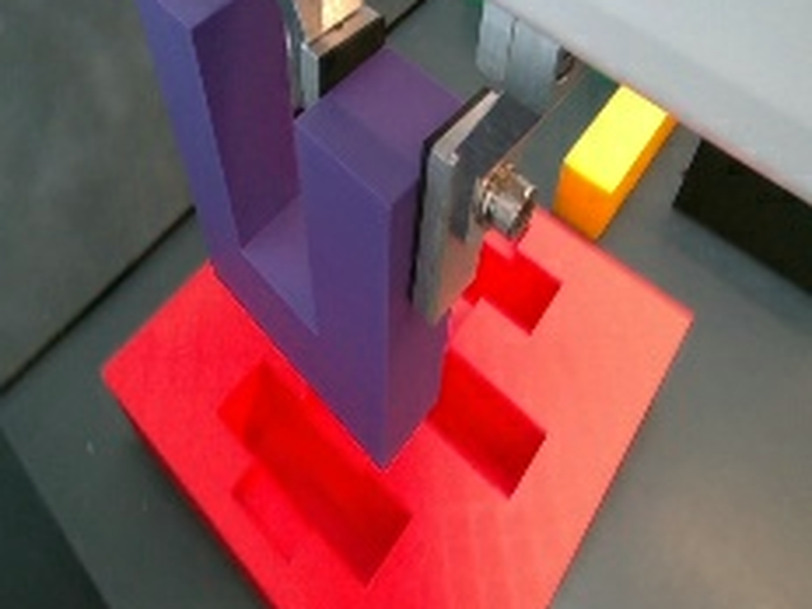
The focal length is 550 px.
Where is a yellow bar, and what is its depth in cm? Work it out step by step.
Location: (607, 162)
Edges: (580, 143), (635, 180)
Apparent size = √((635 - 580)² + (180 - 143)²) = 66 px
Actual size ≈ 4.4 cm
Distance = focal length × actual size / apparent size = 550 × 4.4 / 66 = 36.7 cm
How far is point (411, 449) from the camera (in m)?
0.270
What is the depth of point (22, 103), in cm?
35.6
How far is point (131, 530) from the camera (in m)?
0.314
